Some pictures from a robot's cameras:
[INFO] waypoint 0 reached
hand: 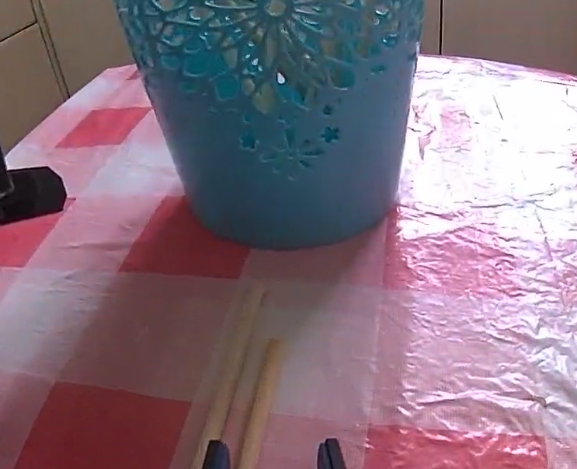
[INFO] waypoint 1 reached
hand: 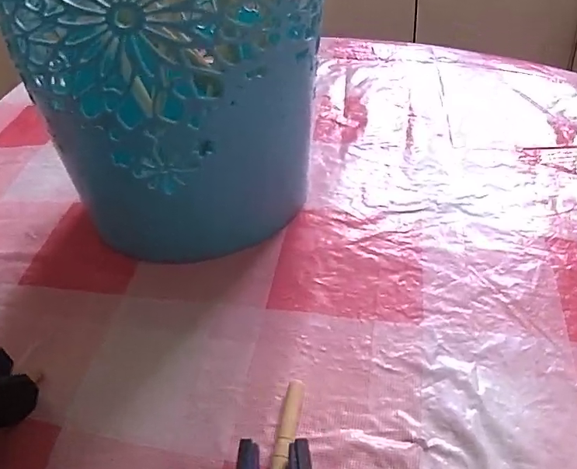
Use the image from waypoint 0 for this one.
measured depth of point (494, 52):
98 cm
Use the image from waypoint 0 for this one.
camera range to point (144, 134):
30 cm
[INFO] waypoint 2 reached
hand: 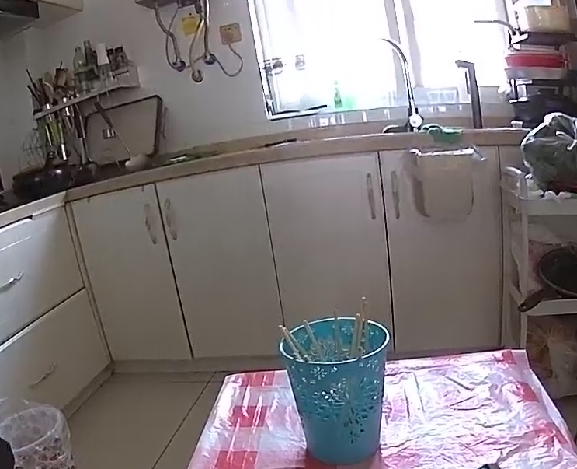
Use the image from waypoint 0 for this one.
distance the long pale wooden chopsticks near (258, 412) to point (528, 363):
9 cm
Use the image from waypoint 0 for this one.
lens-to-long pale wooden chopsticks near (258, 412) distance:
14 cm
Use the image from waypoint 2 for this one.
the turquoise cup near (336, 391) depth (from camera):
52 cm
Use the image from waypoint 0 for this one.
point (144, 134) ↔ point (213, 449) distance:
24 cm
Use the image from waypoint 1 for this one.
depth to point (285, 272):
18 cm
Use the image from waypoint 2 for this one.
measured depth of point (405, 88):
190 cm
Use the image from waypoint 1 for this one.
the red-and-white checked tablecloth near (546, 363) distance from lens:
14 cm
